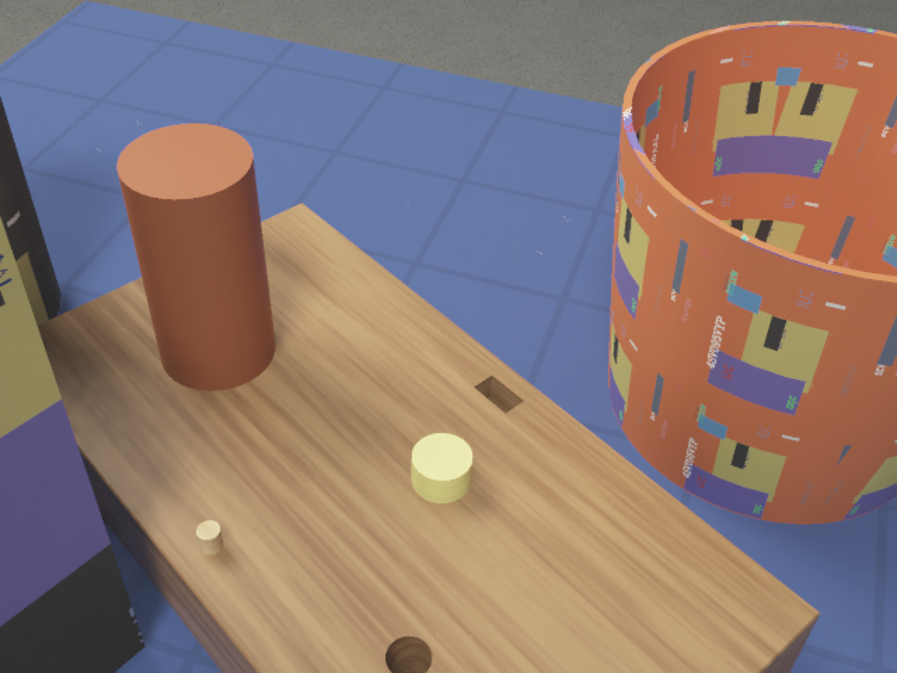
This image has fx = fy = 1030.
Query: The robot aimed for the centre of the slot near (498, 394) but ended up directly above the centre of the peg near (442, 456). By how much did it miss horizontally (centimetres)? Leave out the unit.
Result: 4
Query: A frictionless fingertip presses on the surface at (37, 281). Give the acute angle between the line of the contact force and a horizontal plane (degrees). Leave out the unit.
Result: 0
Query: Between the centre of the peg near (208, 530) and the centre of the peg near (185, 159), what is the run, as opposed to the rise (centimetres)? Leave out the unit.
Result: 7
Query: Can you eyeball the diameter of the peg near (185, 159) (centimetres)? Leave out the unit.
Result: 3
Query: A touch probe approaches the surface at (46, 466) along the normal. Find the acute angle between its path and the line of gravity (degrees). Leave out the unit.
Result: 90
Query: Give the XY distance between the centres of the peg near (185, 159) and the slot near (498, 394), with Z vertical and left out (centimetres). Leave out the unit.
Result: 9
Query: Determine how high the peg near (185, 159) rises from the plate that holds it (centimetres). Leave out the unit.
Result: 7
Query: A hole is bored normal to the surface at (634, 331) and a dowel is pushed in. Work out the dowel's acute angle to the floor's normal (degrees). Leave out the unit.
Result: 84
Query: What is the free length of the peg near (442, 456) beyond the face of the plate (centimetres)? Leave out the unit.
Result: 1
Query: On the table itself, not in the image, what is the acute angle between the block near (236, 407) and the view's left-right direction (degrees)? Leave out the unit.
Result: 48
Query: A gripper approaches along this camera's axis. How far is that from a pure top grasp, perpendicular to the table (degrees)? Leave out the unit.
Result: 46
